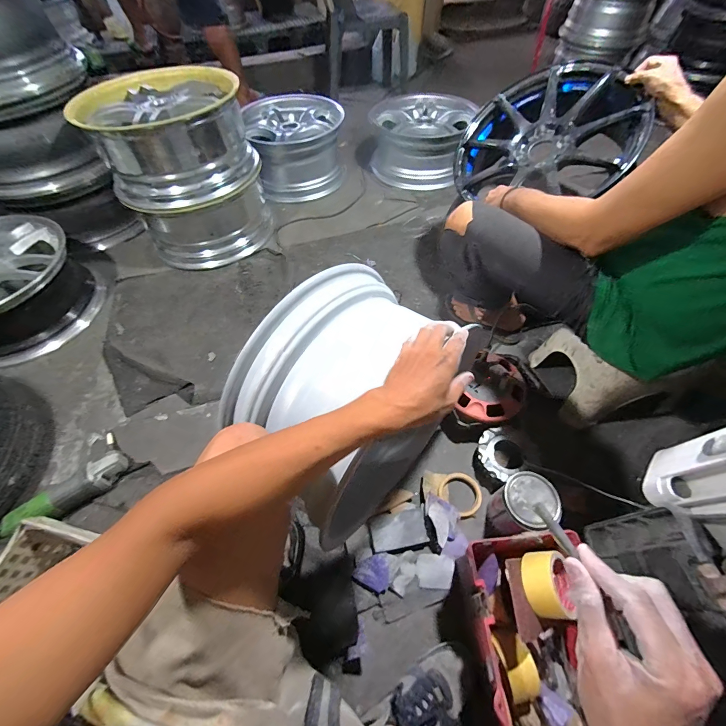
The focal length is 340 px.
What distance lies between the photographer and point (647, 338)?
608 mm

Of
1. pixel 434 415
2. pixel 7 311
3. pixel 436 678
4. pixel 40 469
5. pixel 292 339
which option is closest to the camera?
pixel 434 415

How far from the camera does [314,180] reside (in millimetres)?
1439

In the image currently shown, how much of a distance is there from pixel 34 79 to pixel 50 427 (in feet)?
3.608

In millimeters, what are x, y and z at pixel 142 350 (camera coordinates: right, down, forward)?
(-653, -36, 1012)

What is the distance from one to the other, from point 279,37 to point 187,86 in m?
1.407

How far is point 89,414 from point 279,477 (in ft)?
2.974

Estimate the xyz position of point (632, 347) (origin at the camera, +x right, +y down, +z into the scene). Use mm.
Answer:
(498, -29, 631)

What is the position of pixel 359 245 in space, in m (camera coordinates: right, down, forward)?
(-0.013, -0.445, 1.300)

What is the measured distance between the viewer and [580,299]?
0.652m

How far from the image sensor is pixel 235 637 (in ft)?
1.174

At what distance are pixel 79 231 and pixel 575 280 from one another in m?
1.626

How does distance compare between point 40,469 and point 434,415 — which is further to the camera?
point 40,469

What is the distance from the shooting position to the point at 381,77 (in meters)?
2.220

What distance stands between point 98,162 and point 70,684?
151.8cm

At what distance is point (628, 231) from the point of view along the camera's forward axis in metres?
0.514

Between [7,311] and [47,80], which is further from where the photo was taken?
[47,80]

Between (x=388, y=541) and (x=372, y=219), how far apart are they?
1168 mm

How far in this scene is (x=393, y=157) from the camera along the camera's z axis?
148.7cm

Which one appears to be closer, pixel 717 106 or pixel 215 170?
pixel 717 106

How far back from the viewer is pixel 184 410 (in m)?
0.917

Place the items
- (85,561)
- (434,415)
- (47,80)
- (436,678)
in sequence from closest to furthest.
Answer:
(85,561) → (434,415) → (436,678) → (47,80)

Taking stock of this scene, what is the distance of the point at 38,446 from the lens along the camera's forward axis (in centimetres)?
82.5
